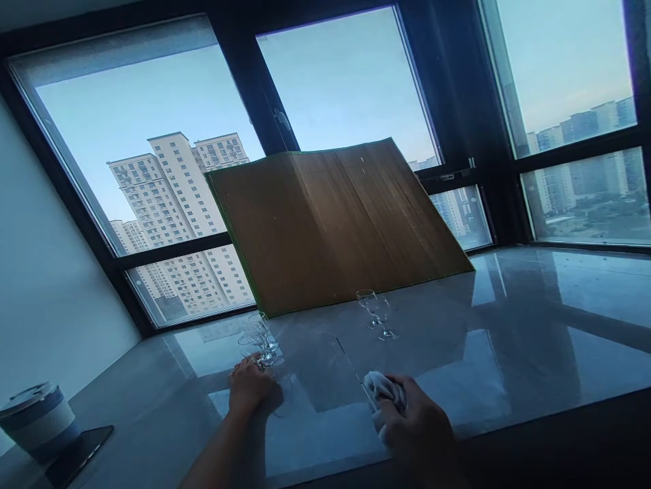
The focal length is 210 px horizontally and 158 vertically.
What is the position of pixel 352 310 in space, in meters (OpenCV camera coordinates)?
(0.083, 0.292, 0.734)

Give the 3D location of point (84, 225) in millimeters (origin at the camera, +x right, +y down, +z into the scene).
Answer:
(-1001, -108, 709)

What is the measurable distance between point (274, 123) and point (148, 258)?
940 millimetres

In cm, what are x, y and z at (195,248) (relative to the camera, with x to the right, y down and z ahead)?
(-60.1, 2.3, 87.7)

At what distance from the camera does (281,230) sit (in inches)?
31.61

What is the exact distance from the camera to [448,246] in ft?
3.133

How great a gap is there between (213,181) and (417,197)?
85.9 centimetres

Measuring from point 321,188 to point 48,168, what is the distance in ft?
3.528

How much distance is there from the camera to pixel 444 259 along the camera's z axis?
0.928 metres

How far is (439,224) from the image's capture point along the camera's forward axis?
3.175 feet

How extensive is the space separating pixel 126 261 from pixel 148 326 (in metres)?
0.419

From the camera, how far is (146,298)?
0.887 metres

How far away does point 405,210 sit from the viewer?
950 millimetres

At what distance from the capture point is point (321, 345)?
58.2 cm

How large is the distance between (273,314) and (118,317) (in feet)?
2.329

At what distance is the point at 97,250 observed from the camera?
740 millimetres

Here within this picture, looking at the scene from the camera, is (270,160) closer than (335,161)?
Yes

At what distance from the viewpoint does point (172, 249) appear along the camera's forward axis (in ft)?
2.784

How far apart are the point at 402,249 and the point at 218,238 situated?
2.541ft
